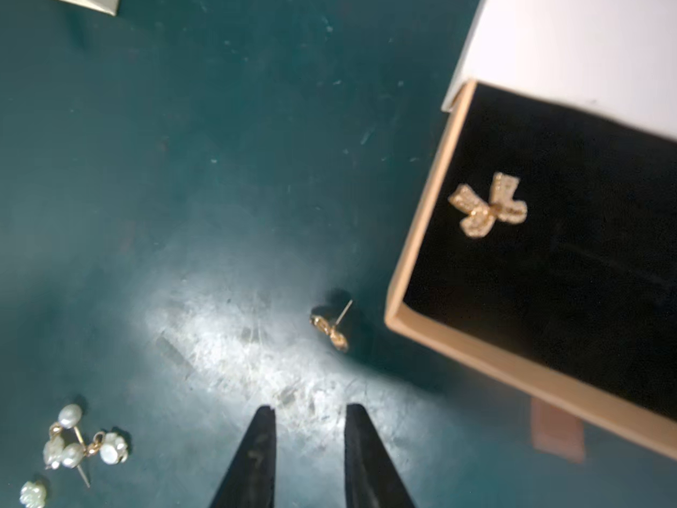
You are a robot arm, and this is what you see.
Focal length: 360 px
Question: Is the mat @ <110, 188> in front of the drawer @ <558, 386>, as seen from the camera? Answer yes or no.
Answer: No.

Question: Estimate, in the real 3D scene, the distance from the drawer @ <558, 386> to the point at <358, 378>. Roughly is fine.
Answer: Roughly 2 in.

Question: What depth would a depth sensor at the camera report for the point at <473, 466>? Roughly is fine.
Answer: Roughly 5 in.

